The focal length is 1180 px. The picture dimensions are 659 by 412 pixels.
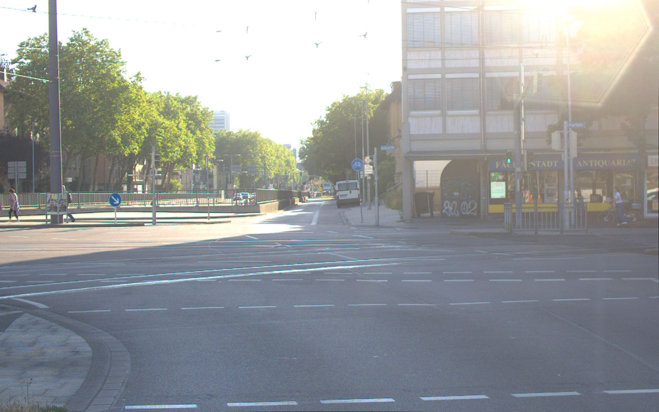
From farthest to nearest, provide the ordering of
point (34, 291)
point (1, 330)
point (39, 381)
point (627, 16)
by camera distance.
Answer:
point (627, 16) → point (34, 291) → point (1, 330) → point (39, 381)

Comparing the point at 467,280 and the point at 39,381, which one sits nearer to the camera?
the point at 39,381

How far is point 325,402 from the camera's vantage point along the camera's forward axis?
844 cm

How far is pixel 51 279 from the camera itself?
64.9ft

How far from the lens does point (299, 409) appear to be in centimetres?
811

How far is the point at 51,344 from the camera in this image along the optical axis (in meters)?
11.3

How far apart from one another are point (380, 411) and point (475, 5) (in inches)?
1913

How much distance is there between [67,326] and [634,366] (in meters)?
6.18

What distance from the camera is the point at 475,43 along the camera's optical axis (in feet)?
180

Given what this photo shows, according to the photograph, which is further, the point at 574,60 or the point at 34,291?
the point at 574,60

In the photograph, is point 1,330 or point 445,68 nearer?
point 1,330

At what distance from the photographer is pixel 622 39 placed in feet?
158

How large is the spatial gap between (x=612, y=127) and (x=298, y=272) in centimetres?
3673

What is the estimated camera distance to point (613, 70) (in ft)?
170

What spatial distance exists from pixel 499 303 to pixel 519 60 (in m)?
40.6

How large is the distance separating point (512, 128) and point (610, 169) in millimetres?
8790

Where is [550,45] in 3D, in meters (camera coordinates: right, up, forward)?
(10.36, 7.20, 54.63)

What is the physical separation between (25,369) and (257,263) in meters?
13.7

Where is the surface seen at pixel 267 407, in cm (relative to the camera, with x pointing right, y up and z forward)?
(-42, -142, 820)

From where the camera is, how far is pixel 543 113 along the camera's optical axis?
54.7m

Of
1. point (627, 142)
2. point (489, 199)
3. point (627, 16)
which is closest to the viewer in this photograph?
point (627, 16)

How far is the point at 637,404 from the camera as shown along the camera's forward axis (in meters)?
8.30

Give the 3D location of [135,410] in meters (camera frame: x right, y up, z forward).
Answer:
(-1.31, -1.42, 8.05)
